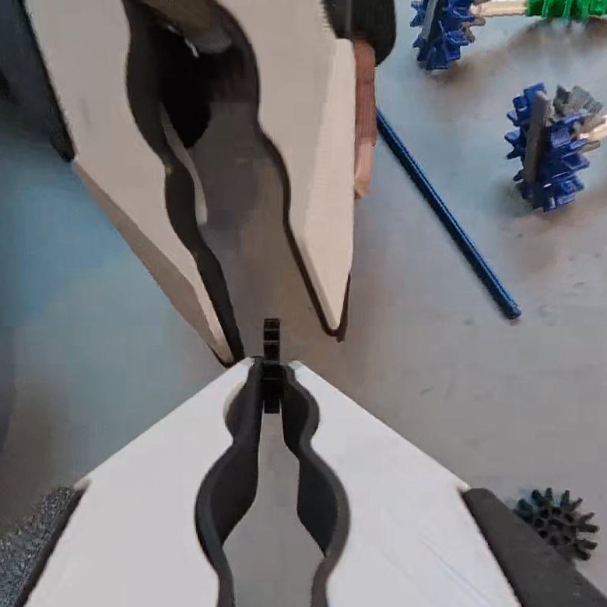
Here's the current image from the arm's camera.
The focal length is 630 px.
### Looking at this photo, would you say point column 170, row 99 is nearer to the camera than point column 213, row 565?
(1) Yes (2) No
2

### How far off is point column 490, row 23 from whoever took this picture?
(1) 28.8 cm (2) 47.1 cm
1

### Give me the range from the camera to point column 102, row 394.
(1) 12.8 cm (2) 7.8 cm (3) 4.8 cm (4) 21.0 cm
4

